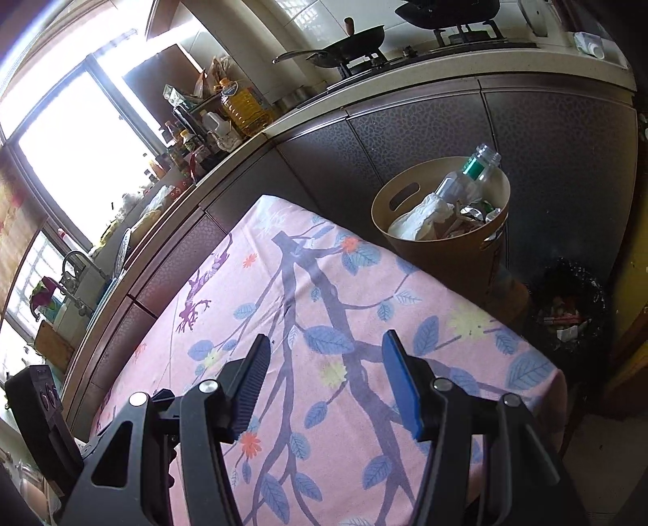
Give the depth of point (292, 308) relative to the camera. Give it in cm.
27
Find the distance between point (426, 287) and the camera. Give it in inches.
7
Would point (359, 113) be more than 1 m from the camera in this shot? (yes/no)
no
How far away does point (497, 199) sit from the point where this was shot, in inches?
12
